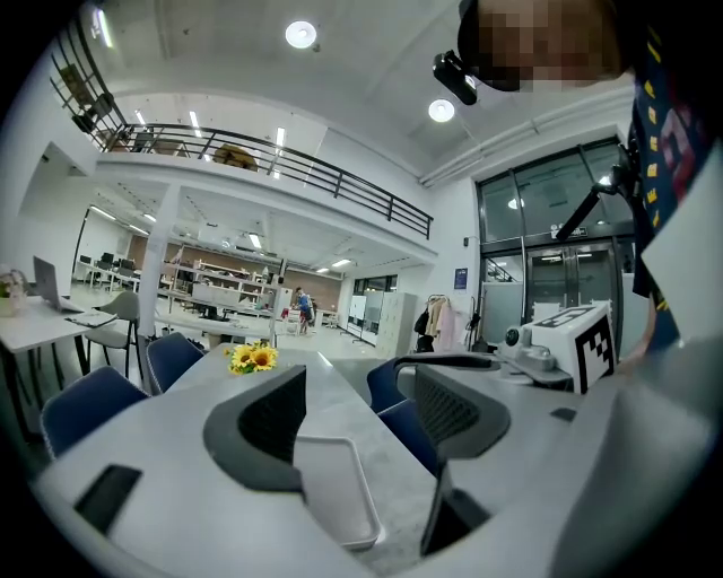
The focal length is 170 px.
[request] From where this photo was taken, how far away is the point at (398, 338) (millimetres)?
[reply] Approximately 4147 millimetres.
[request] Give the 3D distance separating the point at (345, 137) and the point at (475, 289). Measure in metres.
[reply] Roughly 4.569 metres in a straight line.
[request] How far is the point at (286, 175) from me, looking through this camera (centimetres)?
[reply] Roughly 251.0 centimetres from the viewpoint.
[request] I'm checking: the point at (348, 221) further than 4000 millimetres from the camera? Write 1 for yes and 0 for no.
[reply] 0
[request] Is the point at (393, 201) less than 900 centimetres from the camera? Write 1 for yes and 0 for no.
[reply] 1
